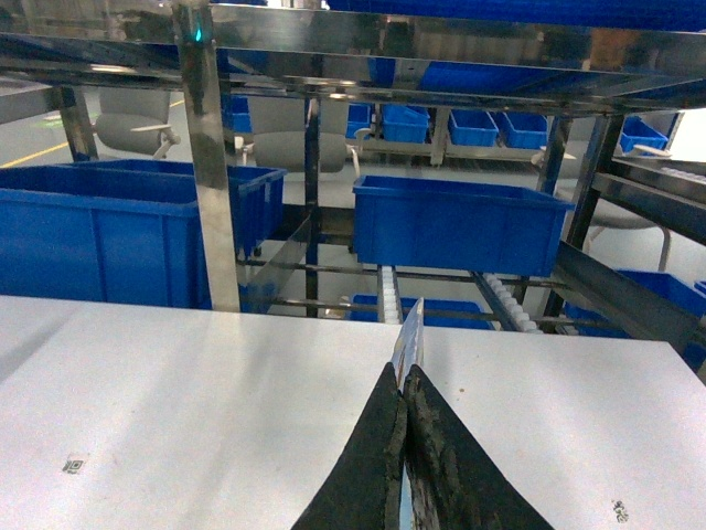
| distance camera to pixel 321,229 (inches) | 50.7 |
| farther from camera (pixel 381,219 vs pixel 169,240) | pixel 381,219 |
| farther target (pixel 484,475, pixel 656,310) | pixel 656,310 |
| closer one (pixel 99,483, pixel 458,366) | pixel 99,483 |
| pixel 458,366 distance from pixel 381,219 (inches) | 20.0 |
